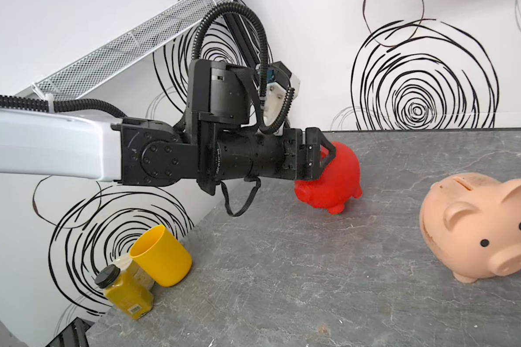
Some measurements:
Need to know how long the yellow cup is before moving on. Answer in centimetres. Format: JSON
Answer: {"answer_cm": 11}
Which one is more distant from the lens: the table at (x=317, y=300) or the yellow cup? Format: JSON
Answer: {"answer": "yellow cup"}
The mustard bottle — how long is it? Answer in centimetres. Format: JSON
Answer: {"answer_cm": 11}
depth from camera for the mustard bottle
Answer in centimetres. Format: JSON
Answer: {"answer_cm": 54}
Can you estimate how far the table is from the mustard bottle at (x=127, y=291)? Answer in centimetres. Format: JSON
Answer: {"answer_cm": 36}
